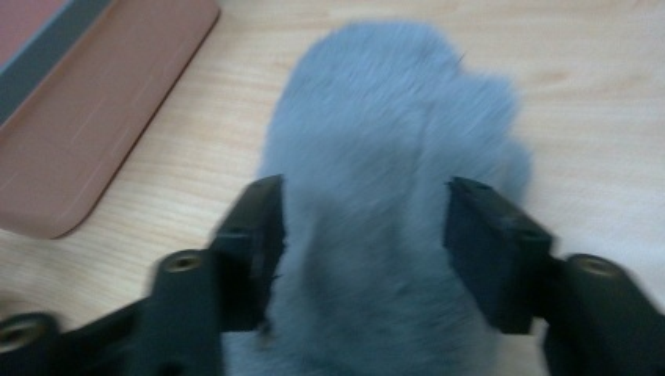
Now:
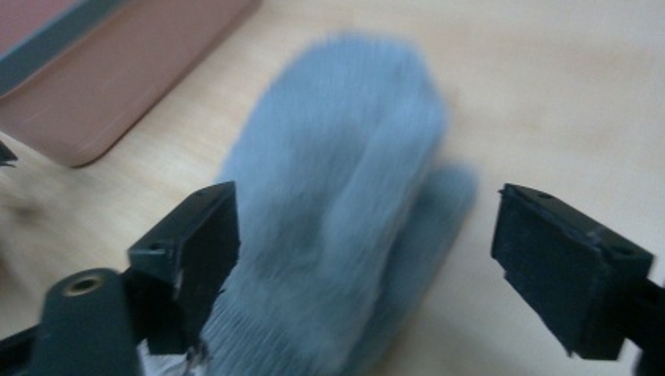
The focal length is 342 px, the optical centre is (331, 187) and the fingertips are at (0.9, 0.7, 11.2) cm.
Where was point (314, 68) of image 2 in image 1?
[331, 63]
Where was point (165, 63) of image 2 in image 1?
[137, 99]
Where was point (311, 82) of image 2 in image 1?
[332, 78]
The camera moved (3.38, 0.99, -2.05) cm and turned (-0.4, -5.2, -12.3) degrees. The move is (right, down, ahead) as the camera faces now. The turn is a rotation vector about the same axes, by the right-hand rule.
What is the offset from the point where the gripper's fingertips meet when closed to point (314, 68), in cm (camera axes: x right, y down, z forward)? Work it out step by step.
Match in image 1: (331, 63)
Lens distortion: small
With the camera's turn undone = (331, 63) rotated by (0.4, 5.2, 12.3) degrees = (389, 66)
Disparity in x = 389 - 314 = 75 px
Pixels from centre = 389 - 331 = 58 px
Depth = (focal length × move right - pixels from centre × move ahead) / disparity = (342 × 3.38 - 58 × (-2.05)) / 75 = (1155.96 - (-118.9)) / 75 = 1274.86 / 75 = 17.0 cm
Right of the camera = (x - centre x) × depth / focal length = (314 - 331) × 17.0 / 342 = -0.8 cm
Down from the camera = (y - centre y) × depth / focal length = (68 - 187) × 17.0 / 342 = -5.9 cm
From the fingertips = (right, down, depth) - fingertips = (-0.8, -5.9, 17.0) - (0.9, 0.7, 11.2) = (-1.7, -6.6, 5.8) cm
Between the fingers? no
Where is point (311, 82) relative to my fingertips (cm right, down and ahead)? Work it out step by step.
Match in image 1: (332, 78)
Lens distortion: small
With the camera's turn undone = (332, 78) rotated by (0.4, 5.2, 12.3) degrees = (387, 81)
Disparity in x = 387 - 311 = 76 px
Pixels from centre = 387 - 331 = 56 px
Depth = (focal length × move right - pixels from centre × move ahead) / disparity = (342 × 3.38 - 56 × (-2.05)) / 76 = (1155.96 - (-114.8)) / 76 = 1270.76 / 76 = 16.7 cm
Right of the camera = (x - centre x) × depth / focal length = (311 - 331) × 16.7 / 342 = -1.0 cm
Down from the camera = (y - centre y) × depth / focal length = (82 - 187) × 16.7 / 342 = -5.1 cm
From the fingertips = (right, down, depth) - fingertips = (-1.0, -5.1, 16.7) - (0.9, 0.7, 11.2) = (-1.9, -5.8, 5.5) cm
Between the fingers? no
